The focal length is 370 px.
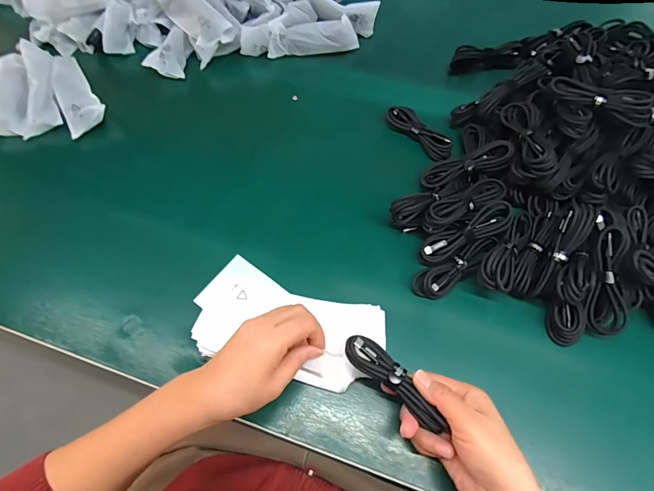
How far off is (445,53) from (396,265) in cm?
38.9

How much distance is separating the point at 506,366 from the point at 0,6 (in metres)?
1.025

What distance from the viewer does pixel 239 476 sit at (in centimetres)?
35.1

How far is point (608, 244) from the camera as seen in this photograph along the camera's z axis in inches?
15.37

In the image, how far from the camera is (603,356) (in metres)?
0.396

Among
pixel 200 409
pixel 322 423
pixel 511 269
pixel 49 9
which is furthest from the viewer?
pixel 49 9

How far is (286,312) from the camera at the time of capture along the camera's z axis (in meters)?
0.337

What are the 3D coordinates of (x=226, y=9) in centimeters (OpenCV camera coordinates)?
(-16.0, -37.6, 60.3)

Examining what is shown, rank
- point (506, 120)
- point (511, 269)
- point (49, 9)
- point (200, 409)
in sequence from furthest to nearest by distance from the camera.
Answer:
point (49, 9) > point (506, 120) > point (511, 269) > point (200, 409)

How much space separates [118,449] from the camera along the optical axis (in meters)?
0.279

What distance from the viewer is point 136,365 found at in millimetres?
396

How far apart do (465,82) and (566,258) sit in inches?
13.28

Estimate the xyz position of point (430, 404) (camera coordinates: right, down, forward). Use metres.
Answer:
(0.087, 0.134, 0.308)

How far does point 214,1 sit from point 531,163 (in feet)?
1.753

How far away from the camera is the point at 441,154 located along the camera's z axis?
504 mm

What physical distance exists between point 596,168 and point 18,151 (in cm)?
77.0

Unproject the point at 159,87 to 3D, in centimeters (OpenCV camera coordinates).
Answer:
(-26.5, -25.0, 59.8)

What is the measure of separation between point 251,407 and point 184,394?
2.17 inches

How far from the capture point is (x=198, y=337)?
382mm

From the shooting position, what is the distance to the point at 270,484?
1.110ft

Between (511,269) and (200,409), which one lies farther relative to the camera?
(511,269)

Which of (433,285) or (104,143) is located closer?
(433,285)

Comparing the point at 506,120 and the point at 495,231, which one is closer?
the point at 495,231
